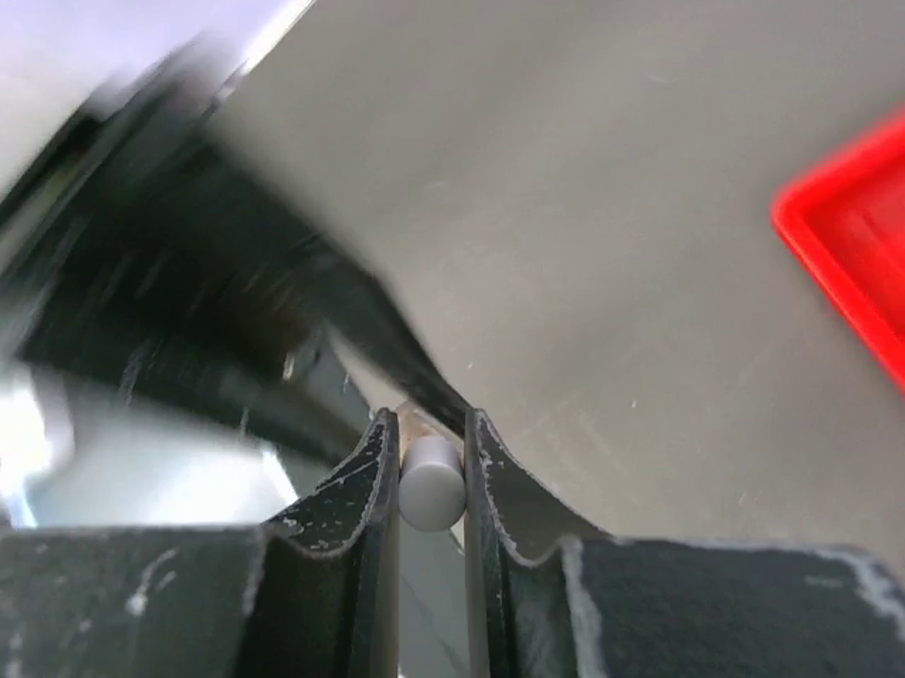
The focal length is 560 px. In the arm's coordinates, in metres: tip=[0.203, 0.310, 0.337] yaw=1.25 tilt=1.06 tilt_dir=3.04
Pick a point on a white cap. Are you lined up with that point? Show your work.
White cap: at (431, 479)
Where the gripper would land if it went straight down: (589, 421)
Offset right in the picture ≈ 0.012 m (measured parallel to the ground, though from here the point appears left of the landing spot)
Offset up in the picture ≈ -0.012 m
Picture right, in the arm's axes = (cos(yaw), sin(yaw)) = (cos(1.25), sin(1.25)) = (0.315, 0.949)
Picture up, in the arm's axes = (-sin(yaw), cos(yaw)) = (-0.949, 0.315)
Move = offset right × picture right + offset up × picture up = 0.012 × (0.315, 0.949) + (-0.012) × (-0.949, 0.315) = (0.015, 0.008) m
Goal = tip + move = (0.203, 0.310) + (0.015, 0.008) = (0.218, 0.318) m
Length of the move = √(0.015² + 0.008²) = 0.017 m
Lined up (within 0.02 m)? 0.017 < 0.02, so yes
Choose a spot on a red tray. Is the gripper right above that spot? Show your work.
Red tray: at (840, 215)
Where the gripper would land if it went straight down: (589, 421)
Offset right in the picture ≈ 0.184 m
Offset up in the picture ≈ 0.146 m
Picture right, in the arm's axes = (cos(yaw), sin(yaw)) = (cos(1.25), sin(1.25)) = (0.315, 0.949)
Picture up, in the arm's axes = (-sin(yaw), cos(yaw)) = (-0.949, 0.315)
Move = offset right × picture right + offset up × picture up = 0.184 × (0.315, 0.949) + 0.146 × (-0.949, 0.315) = (-0.081, 0.221) m
Goal = tip + move = (0.203, 0.310) + (-0.081, 0.221) = (0.122, 0.531) m
Length of the move = √((-0.081)² + 0.221²) = 0.235 m
Lined up (within 0.02 m)? 0.235 ≥ 0.02, so no
